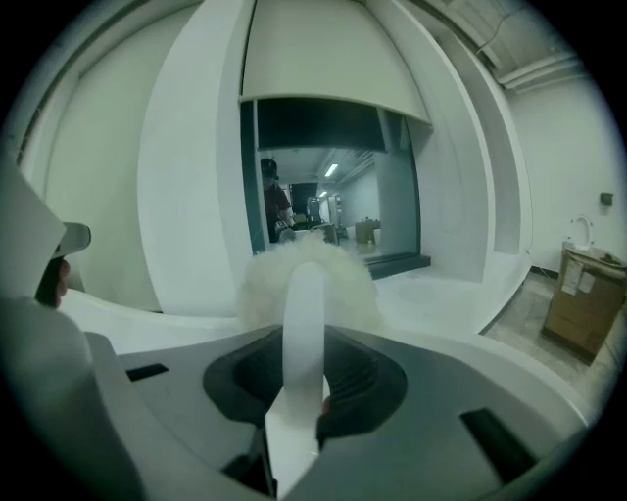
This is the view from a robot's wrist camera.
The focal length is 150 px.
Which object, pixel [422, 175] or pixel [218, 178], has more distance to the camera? Looking at pixel [422, 175] and pixel [218, 178], the one further back is pixel [422, 175].
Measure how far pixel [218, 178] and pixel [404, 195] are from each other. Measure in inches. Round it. Between pixel [218, 178] and pixel [404, 195], the distance is 37 inches.
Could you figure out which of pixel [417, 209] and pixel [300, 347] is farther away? Looking at pixel [417, 209] and pixel [300, 347], the one further back is pixel [417, 209].
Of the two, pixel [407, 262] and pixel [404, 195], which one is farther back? Between pixel [407, 262] and pixel [404, 195], the greater distance from the camera belongs to pixel [404, 195].
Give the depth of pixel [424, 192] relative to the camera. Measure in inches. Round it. Looking through the camera, pixel [424, 192] is about 25 inches away.
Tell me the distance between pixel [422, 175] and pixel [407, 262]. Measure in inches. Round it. From pixel [422, 175] to pixel [407, 262] it is 18 inches.
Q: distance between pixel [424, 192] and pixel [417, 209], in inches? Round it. The straight-line distance between pixel [424, 192] and pixel [417, 209] is 4 inches.
